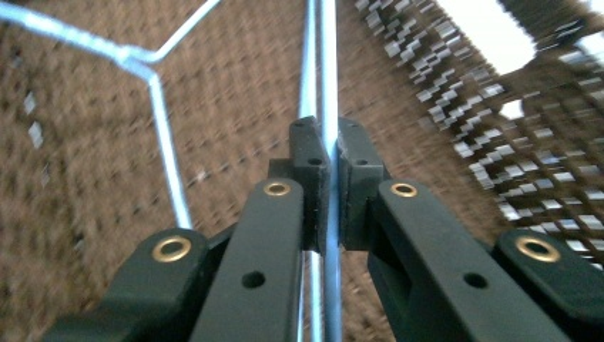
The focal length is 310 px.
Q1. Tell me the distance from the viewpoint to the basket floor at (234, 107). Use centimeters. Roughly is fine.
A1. 21 cm

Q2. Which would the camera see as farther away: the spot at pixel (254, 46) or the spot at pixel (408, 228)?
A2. the spot at pixel (254, 46)

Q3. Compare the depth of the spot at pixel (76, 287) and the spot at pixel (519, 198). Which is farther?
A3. the spot at pixel (519, 198)

